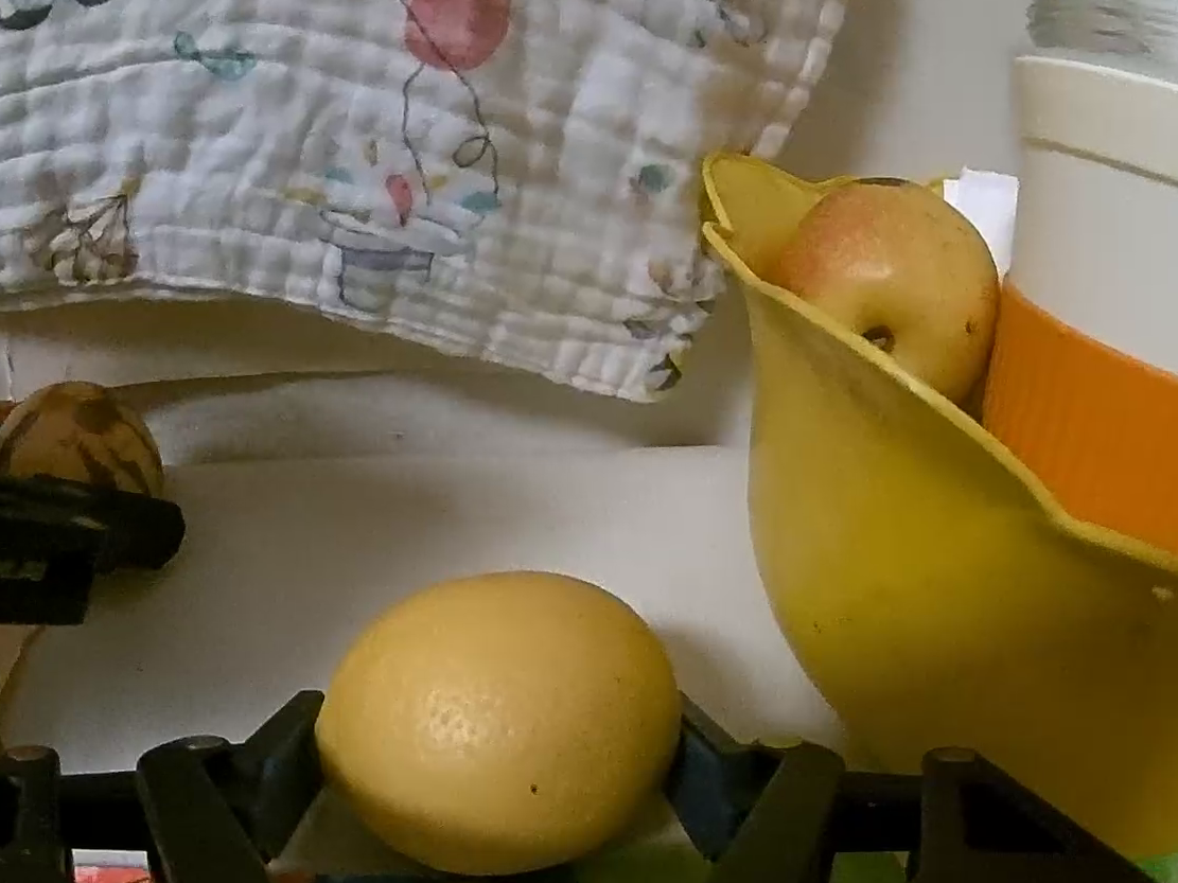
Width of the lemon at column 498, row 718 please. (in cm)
Approximately 5.8 cm.

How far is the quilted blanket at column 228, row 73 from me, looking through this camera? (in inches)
It's 6.2 in away.

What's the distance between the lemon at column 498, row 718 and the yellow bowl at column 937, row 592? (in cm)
Straight line: 7.2 cm.

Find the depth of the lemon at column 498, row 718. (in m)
About 0.110 m from the camera.

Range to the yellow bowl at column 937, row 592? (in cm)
Roughly 11.2 cm from the viewpoint.

